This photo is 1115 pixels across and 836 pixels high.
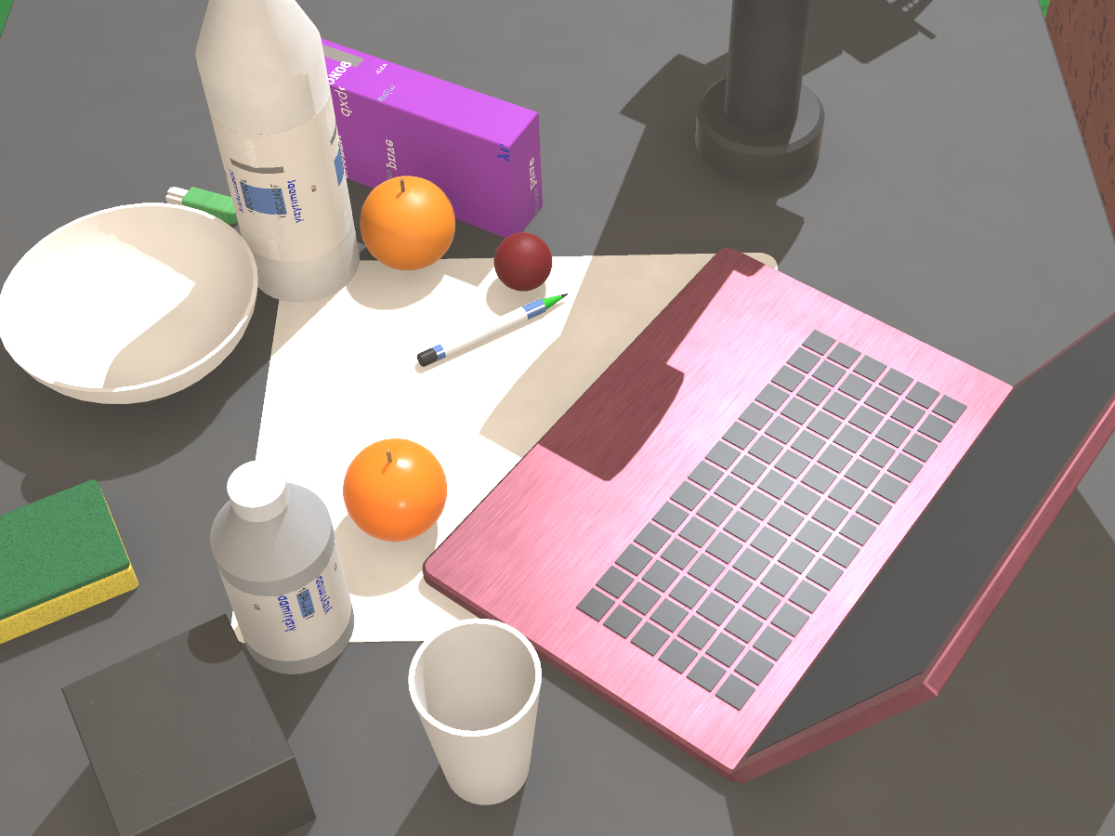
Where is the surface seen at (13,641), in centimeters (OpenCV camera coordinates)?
(-31.6, 13.0, 88.8)

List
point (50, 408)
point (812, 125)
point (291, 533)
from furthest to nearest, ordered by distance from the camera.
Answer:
point (812, 125) → point (50, 408) → point (291, 533)

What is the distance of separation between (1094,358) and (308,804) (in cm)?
48.4

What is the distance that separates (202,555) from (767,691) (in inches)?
13.63

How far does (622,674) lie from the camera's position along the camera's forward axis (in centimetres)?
85.0

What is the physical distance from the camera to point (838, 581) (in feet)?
2.904

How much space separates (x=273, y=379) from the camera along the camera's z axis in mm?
1007

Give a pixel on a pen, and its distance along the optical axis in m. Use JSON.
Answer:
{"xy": [486, 330], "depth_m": 1.018}

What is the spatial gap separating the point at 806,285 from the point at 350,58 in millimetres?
356

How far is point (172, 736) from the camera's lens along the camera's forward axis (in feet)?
2.511

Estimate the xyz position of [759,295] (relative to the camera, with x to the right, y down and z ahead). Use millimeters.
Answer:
(136, -82, 1027)

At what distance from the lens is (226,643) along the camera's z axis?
0.798 metres

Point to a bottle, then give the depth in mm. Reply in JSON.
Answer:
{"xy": [282, 570], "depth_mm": 793}

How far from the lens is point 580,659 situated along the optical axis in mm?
857

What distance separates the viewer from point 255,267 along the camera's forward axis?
1002 mm

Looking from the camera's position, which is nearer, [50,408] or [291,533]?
[291,533]

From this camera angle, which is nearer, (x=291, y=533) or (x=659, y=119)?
(x=291, y=533)

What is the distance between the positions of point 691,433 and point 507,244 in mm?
186

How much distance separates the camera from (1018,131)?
114.2cm
